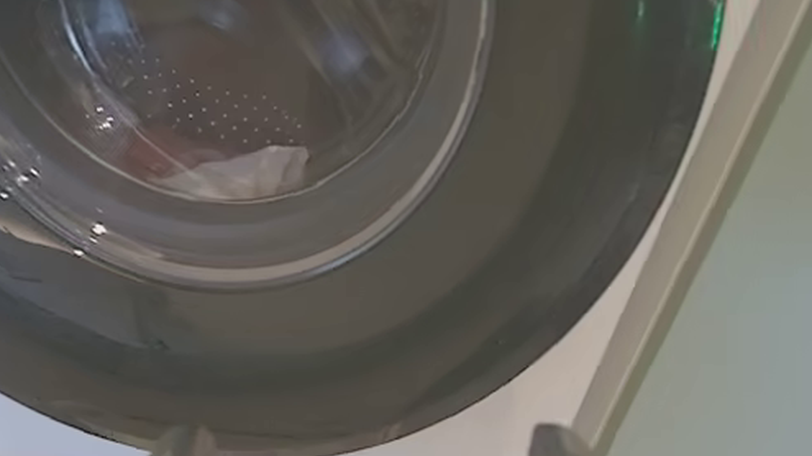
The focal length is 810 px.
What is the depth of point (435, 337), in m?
0.496
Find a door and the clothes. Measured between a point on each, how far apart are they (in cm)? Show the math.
Door: pixel (609, 115), depth ≈ 40.3 cm
Clothes: pixel (223, 176), depth ≈ 49.6 cm
Difference across the image ≈ 21.1 cm
Depth difference = 49.6 − 40.3 = 9.3 cm
Straight-line distance = √(difference across the image² + depth difference²) = √(21.1² + 9.3²) = 23.1 cm
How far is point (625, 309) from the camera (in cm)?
56.5
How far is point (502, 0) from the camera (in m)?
0.424
